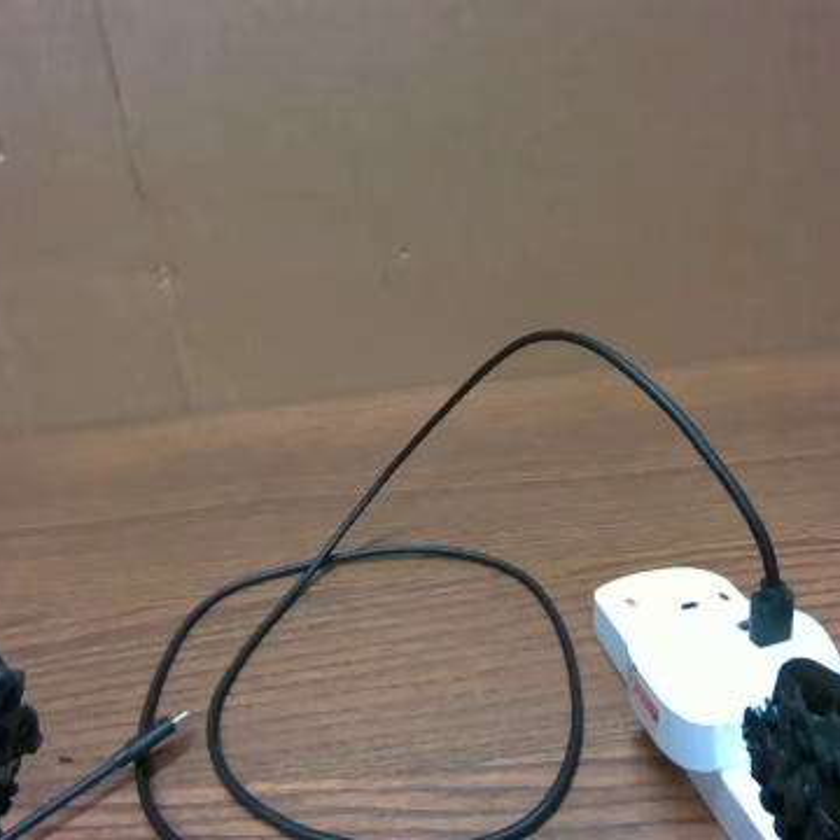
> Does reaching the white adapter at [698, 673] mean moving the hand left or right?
Right.
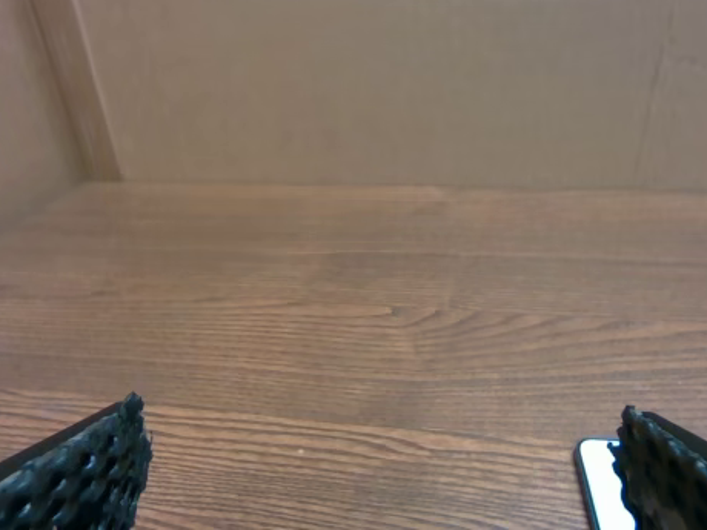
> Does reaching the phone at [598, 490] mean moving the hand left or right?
Right.
